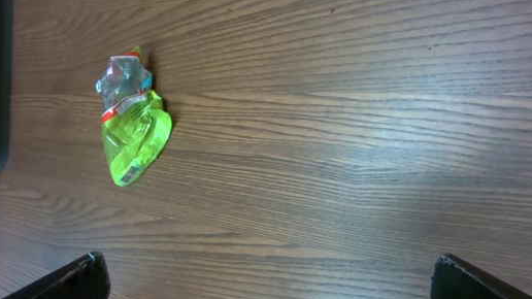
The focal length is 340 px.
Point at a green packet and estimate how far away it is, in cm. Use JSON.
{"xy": [137, 123], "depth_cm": 40.3}
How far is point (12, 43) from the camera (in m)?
0.59
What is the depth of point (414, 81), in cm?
31.6
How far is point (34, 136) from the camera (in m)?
0.56
